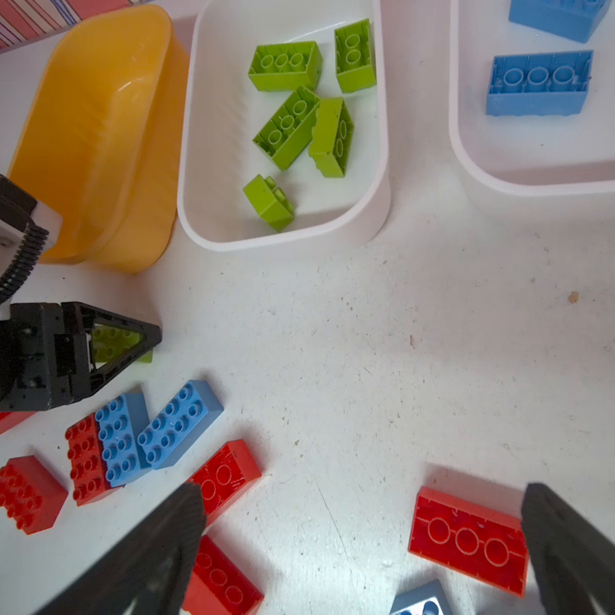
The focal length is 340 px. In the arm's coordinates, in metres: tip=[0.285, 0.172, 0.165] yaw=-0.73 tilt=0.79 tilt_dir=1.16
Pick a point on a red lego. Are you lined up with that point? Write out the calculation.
Red lego: pixel (465, 536)
Spot straight below the gripper: (425, 445)
Error right in the image ≈ 0.023 m
Error up in the image ≈ -0.045 m
Image right, in the arm's axes = (cos(yaw), sin(yaw)) = (cos(-0.73), sin(-0.73)) = (0.745, -0.667)
Image up, in the arm's axes = (-sin(yaw), cos(yaw)) = (0.667, 0.745)
Move = error right × image right + error up × image up = 0.023 × (0.745, -0.667) + (-0.045) × (0.667, 0.745) = (-0.013, -0.049) m
Target = tip + move = (0.285, 0.172) + (-0.013, -0.049) = (0.272, 0.123) m
Length of the move = √((-0.013)² + (-0.049)²) = 0.051 m
Lined up (within 0.02 m)? 0.051 ≥ 0.02, so no
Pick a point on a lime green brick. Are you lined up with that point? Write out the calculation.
Lime green brick: pixel (334, 126)
Spot straight below the gripper: (425, 445)
Error right in the image ≈ -0.051 m
Error up in the image ≈ 0.222 m
Image right, in the arm's axes = (cos(yaw), sin(yaw)) = (cos(-0.73), sin(-0.73)) = (0.745, -0.667)
Image up, in the arm's axes = (-sin(yaw), cos(yaw)) = (0.667, 0.745)
Move = error right × image right + error up × image up = -0.051 × (0.745, -0.667) + 0.222 × (0.667, 0.745) = (0.110, 0.199) m
Target = tip + move = (0.285, 0.172) + (0.110, 0.199) = (0.395, 0.371) m
Length of the move = √(0.110² + 0.199²) = 0.227 m
Lined up (within 0.02 m)? 0.227 ≥ 0.02, so no
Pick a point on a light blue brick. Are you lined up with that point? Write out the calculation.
Light blue brick: pixel (191, 411)
Spot straight below the gripper: (425, 445)
Error right in the image ≈ -0.178 m
Error up in the image ≈ 0.022 m
Image right, in the arm's axes = (cos(yaw), sin(yaw)) = (cos(-0.73), sin(-0.73)) = (0.745, -0.667)
Image up, in the arm's axes = (-sin(yaw), cos(yaw)) = (0.667, 0.745)
Move = error right × image right + error up × image up = -0.178 × (0.745, -0.667) + 0.022 × (0.667, 0.745) = (-0.118, 0.135) m
Target = tip + move = (0.285, 0.172) + (-0.118, 0.135) = (0.167, 0.307) m
Length of the move = √((-0.118)² + 0.135²) = 0.179 m
Lined up (within 0.02 m)? 0.179 ≥ 0.02, so no
